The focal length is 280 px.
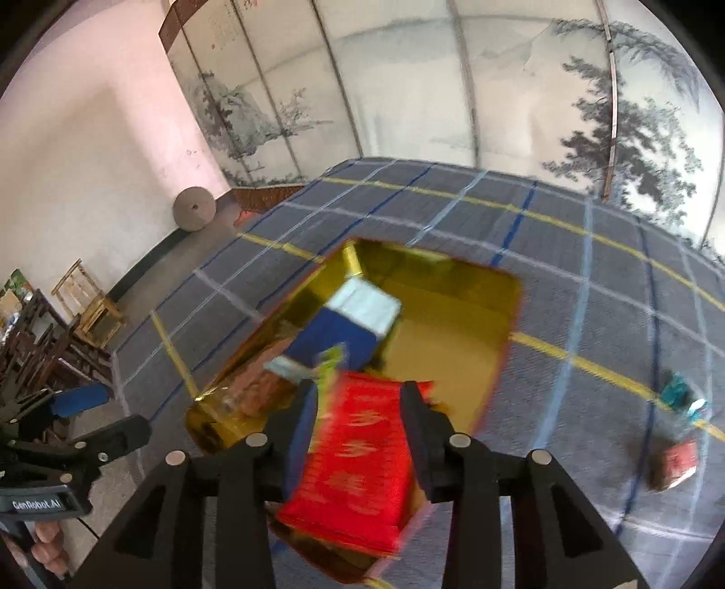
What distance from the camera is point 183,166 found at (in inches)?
84.93

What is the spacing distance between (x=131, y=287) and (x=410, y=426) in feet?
10.291

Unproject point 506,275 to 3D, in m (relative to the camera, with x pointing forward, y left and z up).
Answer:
(0.194, -0.117, 0.030)

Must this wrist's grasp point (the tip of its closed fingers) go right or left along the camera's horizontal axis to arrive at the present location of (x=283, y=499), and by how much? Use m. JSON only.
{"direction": "left", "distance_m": 0.021}

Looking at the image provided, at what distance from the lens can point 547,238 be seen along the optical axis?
282 millimetres

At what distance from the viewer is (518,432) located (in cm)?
16.0

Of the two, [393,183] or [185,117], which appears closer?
[393,183]

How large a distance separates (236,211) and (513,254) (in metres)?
2.694

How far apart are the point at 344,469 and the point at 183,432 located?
19.4cm

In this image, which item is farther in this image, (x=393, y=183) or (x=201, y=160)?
(x=201, y=160)

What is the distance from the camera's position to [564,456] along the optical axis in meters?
0.136

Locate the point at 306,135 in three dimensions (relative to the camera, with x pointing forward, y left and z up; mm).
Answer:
(1166, 254, 888)

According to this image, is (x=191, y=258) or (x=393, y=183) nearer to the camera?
(x=393, y=183)

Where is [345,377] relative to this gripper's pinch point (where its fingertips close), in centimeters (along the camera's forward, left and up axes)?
(4.5, 0.8, -0.4)

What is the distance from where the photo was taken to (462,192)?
15.58 inches

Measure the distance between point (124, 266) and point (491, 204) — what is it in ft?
10.291

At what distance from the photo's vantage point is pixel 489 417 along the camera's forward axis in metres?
0.175

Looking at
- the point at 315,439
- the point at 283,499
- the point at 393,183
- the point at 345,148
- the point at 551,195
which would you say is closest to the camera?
the point at 283,499

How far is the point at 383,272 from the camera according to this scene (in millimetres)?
285

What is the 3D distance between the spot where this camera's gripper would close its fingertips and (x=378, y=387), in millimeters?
38

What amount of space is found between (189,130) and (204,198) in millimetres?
795

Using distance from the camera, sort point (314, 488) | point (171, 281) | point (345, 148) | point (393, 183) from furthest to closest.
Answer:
1. point (171, 281)
2. point (345, 148)
3. point (393, 183)
4. point (314, 488)

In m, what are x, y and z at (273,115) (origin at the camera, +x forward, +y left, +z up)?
(1.156, 0.446, 1.050)

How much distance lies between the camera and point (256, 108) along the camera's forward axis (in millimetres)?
1160

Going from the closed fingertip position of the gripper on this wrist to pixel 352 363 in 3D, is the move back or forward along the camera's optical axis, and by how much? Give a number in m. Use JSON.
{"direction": "forward", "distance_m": 0.069}

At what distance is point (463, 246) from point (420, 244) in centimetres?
5.3

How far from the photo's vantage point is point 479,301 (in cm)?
23.4
